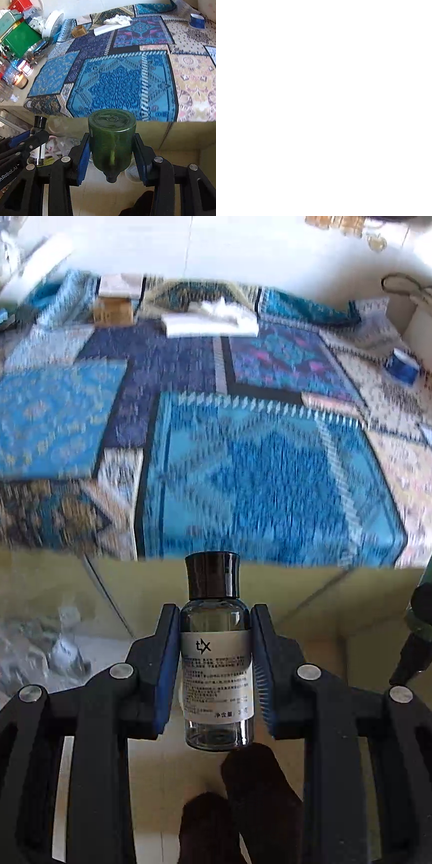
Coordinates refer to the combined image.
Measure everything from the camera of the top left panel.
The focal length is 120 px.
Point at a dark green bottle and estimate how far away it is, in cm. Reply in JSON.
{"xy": [111, 140], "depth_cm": 9.1}
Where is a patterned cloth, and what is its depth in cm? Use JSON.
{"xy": [124, 79], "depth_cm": 26.4}
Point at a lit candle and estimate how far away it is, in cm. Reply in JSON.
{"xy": [21, 80], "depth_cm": 41.9}
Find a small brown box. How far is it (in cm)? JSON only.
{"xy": [79, 30], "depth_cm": 44.6}
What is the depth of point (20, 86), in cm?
42.6
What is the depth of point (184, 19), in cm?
34.1
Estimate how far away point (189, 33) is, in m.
0.284
